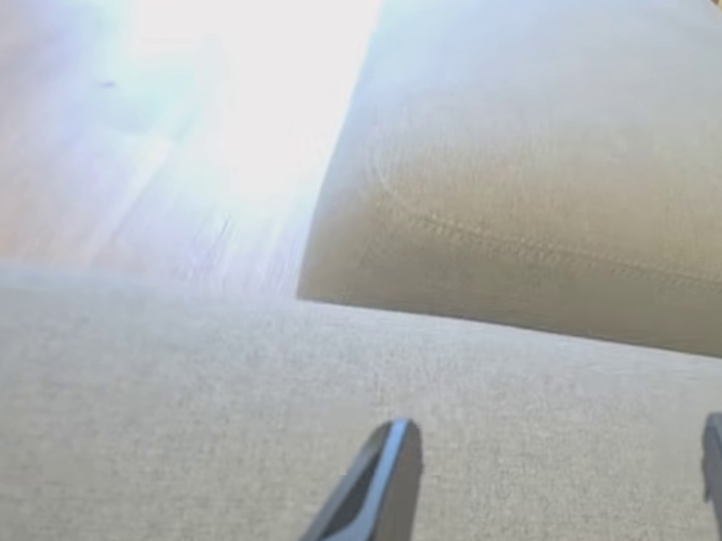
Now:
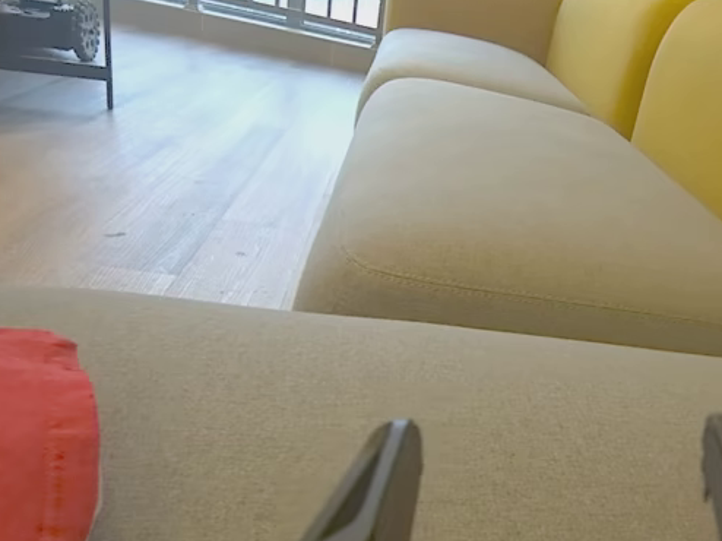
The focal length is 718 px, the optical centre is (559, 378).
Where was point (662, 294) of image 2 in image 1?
out of view
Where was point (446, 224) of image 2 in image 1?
[513, 148]
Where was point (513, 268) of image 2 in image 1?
[600, 220]
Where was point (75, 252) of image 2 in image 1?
[59, 105]
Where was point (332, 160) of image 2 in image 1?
out of view
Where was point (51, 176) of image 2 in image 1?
[35, 3]
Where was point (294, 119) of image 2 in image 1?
out of view
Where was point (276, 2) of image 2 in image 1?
out of view
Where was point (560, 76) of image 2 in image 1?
out of view
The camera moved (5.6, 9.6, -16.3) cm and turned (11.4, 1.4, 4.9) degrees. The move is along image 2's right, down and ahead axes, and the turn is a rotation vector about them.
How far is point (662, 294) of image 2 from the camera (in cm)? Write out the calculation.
Match in image 1: out of view, so can't triangulate
Depth: about 73.6 cm
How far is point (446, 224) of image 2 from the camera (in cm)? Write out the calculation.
Match in image 1: (513, 148)
Lens distortion: small
Without the rotation = (513, 148) rotated by (-11.4, -1.4, -4.9) degrees = (485, 303)
Disparity in y = 303 - 224 = 79 px
Pixels from centre = 303 - 378 = -75 px
Depth = (focal length * move down - pixels from centre * move ahead) / disparity = (718 * 9.6 - (-75) * (-16.3)) / 79 = (6892.8 - 1222.5) / 79 = 5670.3 / 79 = 71.8 cm
